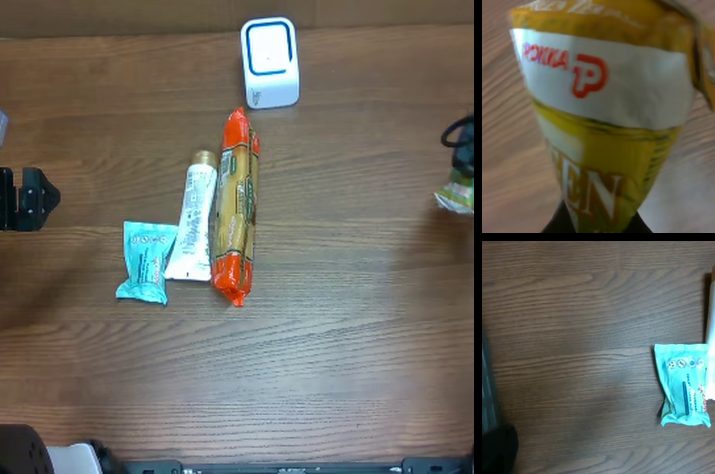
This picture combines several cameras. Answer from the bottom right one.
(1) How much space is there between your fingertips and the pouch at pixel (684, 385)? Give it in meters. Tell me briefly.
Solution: From the fingertips, the distance to the pouch at pixel (684, 385) comes to 0.240 m.
